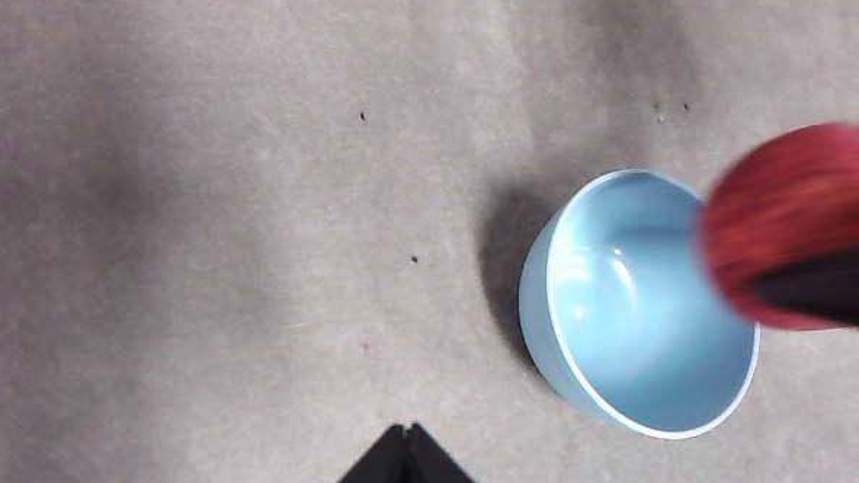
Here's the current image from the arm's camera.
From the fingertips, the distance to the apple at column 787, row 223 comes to 0.159 m.
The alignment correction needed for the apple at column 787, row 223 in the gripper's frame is 0.124 m to the right and 0.023 m up.
